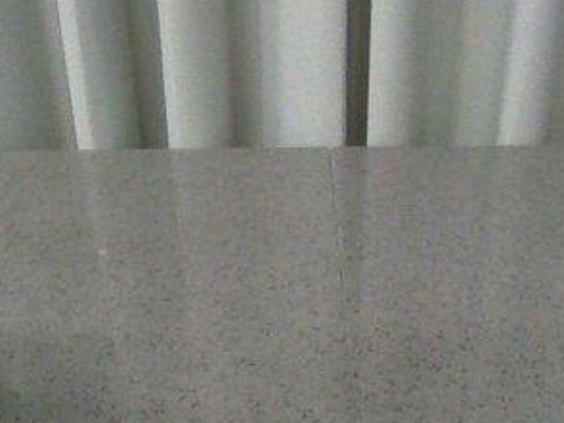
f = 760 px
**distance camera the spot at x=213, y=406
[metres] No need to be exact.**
about 0.35 m

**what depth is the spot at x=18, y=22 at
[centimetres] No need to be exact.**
about 68 cm

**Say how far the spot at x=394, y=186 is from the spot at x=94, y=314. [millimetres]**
about 269 mm

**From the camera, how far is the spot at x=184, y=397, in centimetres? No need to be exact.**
about 36 cm

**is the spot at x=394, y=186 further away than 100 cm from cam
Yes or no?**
no

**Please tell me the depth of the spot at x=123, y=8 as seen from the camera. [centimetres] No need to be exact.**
about 67 cm

